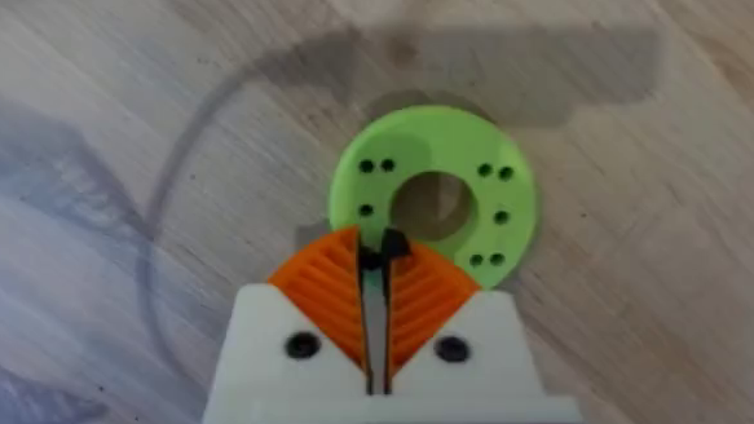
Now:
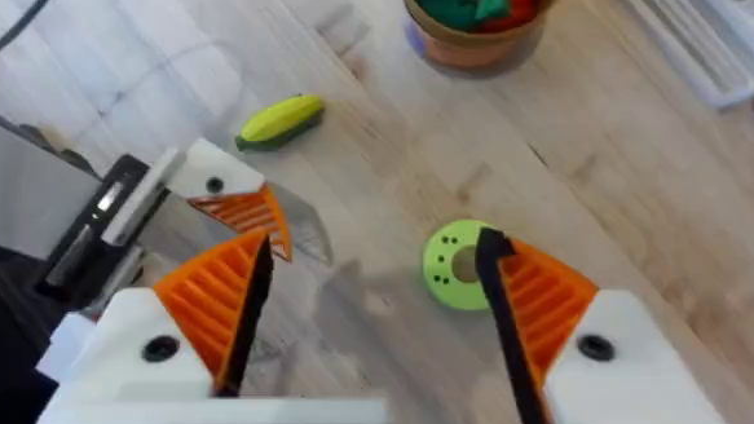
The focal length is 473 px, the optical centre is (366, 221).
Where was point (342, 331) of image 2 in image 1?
[197, 354]
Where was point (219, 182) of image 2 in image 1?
out of view
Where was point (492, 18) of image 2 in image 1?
out of view
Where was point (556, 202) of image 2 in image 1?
[624, 31]
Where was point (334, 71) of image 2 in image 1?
out of view
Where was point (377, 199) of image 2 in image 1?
[201, 82]
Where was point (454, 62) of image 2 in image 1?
out of view
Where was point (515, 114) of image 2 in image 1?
out of view
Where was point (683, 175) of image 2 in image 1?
out of view
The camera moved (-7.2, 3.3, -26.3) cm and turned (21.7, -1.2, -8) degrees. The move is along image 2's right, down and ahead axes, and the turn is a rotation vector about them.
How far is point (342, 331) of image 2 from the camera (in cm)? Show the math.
Same point in image 1: (197, 354)
Lens distortion: small
Corrected for the turn = (197, 354) rotated by (-21.7, 1.2, 8) degrees = (142, 547)
Disparity in y = 547 − 331 = 216 px
Pixels from centre = 547 − 221 = 326 px
Depth = (focal length × move down − pixels from centre × move ahead) ÷ disparity = (473 × 3.3 − 326 × (-26.3)) ÷ 216 = (1560.9 − (-8573.8)) ÷ 216 = 10134.7 ÷ 216 = 46.9 cm
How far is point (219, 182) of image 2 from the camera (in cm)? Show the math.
Same point in image 1: out of view, so can't triangulate
Depth ≈ 30.7 cm
